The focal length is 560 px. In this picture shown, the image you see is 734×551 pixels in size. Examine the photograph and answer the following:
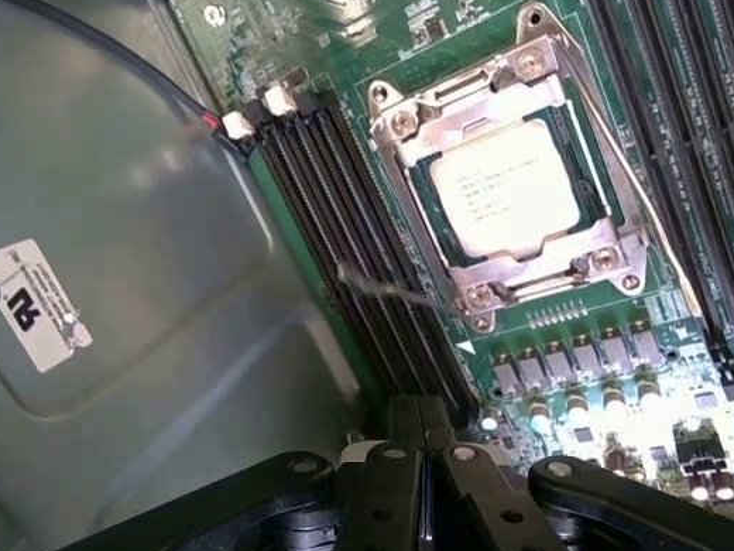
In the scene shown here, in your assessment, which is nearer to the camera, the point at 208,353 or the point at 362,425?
the point at 208,353

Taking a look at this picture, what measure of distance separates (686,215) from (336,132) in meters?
0.123

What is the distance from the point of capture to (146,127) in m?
0.186

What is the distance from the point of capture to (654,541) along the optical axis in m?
0.085

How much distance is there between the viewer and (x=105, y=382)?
0.146 meters

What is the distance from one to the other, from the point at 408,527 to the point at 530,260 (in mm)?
131

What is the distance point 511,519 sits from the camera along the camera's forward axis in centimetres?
8.6

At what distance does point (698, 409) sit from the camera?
20.5cm

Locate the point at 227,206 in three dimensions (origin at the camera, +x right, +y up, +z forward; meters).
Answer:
(-0.053, 0.026, 0.212)

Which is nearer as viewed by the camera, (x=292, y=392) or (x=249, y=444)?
(x=249, y=444)

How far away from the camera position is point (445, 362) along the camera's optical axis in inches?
9.02

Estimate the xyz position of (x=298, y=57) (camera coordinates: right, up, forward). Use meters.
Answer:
(-0.025, 0.080, 0.202)

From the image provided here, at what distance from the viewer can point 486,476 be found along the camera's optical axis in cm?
9.9

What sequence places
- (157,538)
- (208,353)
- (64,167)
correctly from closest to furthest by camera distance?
(157,538) < (64,167) < (208,353)

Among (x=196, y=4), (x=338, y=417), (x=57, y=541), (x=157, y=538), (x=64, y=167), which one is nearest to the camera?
(x=157, y=538)

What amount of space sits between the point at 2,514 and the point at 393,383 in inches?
6.08

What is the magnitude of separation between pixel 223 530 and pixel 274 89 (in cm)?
14.8

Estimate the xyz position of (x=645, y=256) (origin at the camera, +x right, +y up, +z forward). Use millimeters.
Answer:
(96, 7, 189)

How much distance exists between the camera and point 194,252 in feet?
0.619

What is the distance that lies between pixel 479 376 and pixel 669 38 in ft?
0.455

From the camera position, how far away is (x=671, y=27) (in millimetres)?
159

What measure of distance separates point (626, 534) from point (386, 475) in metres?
0.040

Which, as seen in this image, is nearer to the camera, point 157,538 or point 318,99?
point 157,538
